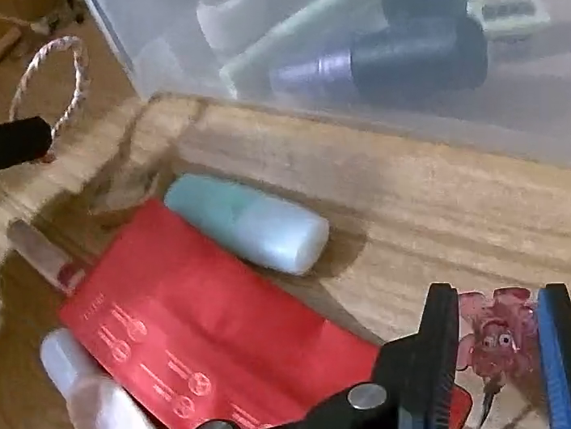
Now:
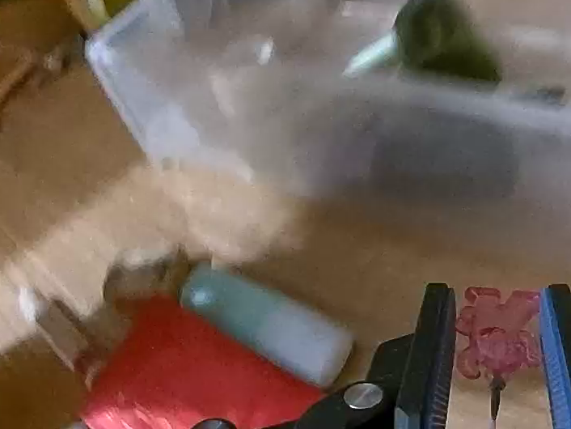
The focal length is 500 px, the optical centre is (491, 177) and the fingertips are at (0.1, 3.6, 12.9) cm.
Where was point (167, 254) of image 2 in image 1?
[151, 169]
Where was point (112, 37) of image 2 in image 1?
out of view
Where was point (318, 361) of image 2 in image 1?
[294, 246]
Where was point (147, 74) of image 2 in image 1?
[135, 11]
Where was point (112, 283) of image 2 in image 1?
[97, 202]
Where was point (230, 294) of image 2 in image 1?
[211, 194]
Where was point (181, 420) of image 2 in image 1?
[158, 323]
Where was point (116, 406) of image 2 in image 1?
[95, 311]
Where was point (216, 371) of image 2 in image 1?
[195, 268]
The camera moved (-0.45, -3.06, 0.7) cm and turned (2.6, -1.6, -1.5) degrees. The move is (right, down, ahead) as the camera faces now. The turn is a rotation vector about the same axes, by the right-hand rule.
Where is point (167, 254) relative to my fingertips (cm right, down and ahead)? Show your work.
Match in image 1: (151, 169)
Lens distortion: too large to triangulate
Depth ~ 17.3 cm
Right of the camera ~ -13.4 cm
Down from the camera ~ 3.2 cm
From the fingertips = (right, down, depth) - fingertips = (-13.4, 3.2, 17.3) - (0.1, 3.6, 12.9) = (-13.5, -0.4, 4.4) cm
Between the fingers? no
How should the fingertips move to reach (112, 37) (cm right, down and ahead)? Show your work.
Match in image 1: out of view, so can't triangulate
Depth ~ 17.7 cm
Right of the camera ~ -17.8 cm
Down from the camera ~ -6.6 cm
From the fingertips = (right, down, depth) - fingertips = (-17.8, -6.6, 17.7) - (0.1, 3.6, 12.9) = (-17.9, -10.2, 4.8) cm
Between the fingers? no
